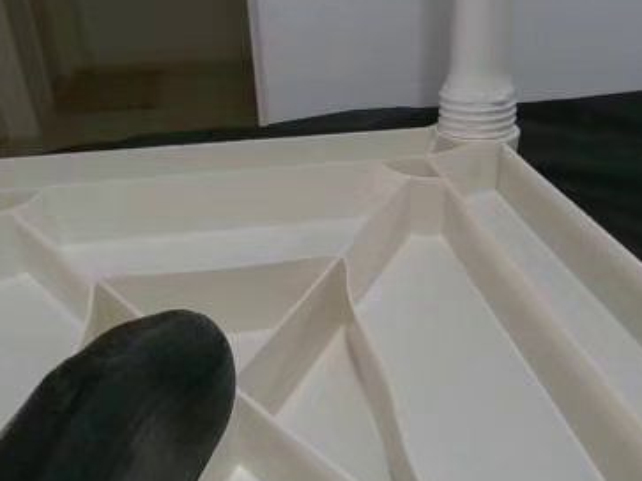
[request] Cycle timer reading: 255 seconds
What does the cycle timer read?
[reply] 255 seconds
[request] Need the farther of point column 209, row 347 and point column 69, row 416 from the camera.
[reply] point column 209, row 347
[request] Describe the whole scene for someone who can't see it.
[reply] A large off-white plastic piece with raised walls crossing it fills most of the view, and a white post with rings at its base stands at the far corner. A dark rounded gripper finger reaches in from the lower left. Behind are dark material, a pale panel and a dim area.
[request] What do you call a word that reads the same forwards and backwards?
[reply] It is called a palindrome.
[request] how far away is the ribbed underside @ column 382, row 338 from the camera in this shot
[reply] 308 mm
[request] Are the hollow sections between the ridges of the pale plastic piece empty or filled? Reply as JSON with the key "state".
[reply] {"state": "empty"}
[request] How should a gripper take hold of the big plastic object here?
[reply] Pinch one of its raised walls gently.
